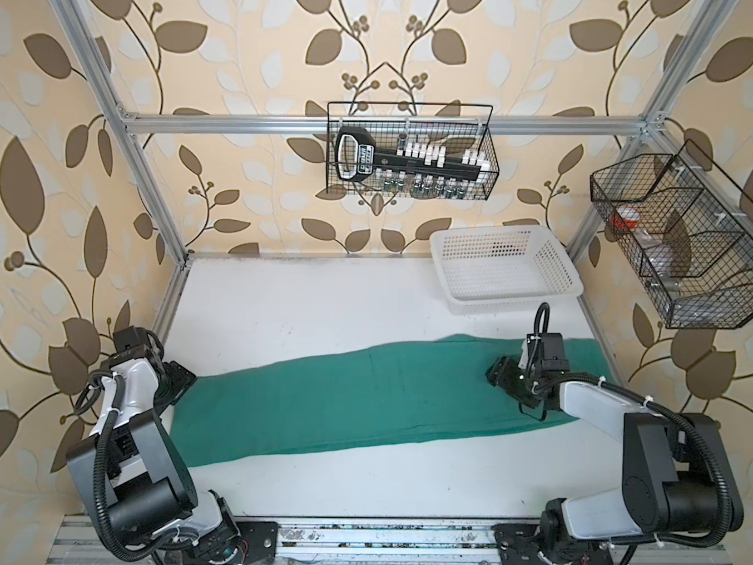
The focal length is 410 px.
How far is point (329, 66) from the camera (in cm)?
84.9
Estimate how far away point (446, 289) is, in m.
1.027
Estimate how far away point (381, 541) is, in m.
0.766
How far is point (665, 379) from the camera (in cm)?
89.4
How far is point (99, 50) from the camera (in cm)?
83.3
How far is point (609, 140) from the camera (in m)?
0.984
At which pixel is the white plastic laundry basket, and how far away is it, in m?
(480, 269), 1.195 m
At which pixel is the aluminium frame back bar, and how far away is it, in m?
(136, 124), 0.928 m
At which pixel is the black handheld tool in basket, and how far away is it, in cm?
(357, 155), 86.0 cm
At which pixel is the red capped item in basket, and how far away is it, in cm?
(624, 216), 89.0 cm
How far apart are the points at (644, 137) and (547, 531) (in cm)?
85.9
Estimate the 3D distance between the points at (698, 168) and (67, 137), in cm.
123.4
